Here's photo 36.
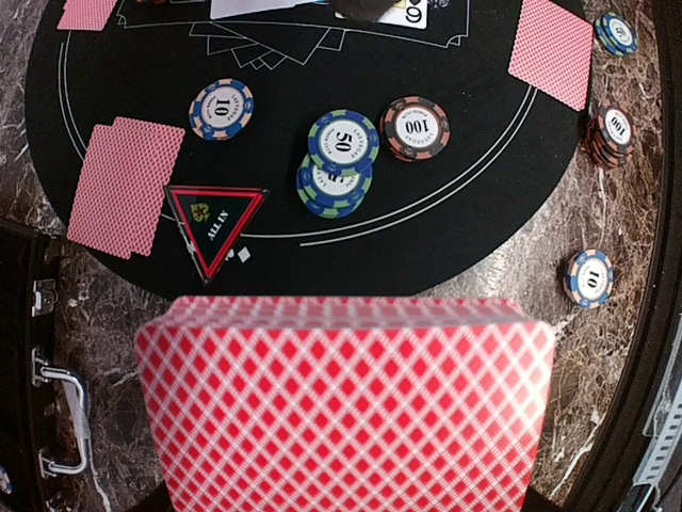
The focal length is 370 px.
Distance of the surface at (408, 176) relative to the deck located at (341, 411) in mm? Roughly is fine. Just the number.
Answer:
188
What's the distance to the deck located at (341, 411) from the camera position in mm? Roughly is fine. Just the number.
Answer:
47
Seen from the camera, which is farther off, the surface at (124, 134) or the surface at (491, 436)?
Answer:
surface at (124, 134)
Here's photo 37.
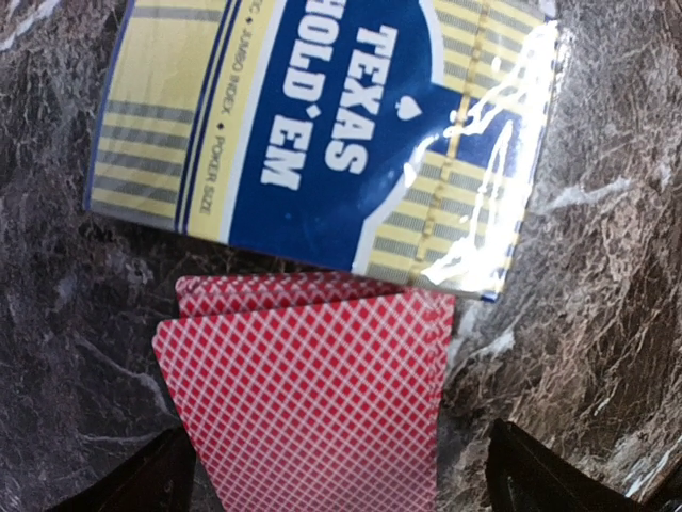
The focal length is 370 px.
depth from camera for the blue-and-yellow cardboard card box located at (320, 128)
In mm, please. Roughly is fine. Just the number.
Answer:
62
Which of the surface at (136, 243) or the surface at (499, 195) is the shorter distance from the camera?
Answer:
surface at (499, 195)
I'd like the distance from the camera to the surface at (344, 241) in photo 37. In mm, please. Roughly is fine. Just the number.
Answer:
67
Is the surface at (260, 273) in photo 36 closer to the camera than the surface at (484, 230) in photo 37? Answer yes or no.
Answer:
No
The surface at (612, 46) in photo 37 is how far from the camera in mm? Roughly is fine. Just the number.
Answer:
75
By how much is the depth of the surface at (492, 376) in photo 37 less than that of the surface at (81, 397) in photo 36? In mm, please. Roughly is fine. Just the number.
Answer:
123
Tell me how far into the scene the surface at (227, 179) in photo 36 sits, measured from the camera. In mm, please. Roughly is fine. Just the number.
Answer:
218
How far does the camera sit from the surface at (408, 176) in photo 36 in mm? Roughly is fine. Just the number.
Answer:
215
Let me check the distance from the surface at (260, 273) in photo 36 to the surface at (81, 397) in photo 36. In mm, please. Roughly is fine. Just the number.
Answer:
177
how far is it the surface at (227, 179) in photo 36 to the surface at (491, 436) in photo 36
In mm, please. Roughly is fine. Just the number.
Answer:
208
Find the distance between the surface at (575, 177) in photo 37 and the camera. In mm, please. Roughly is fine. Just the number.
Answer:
84
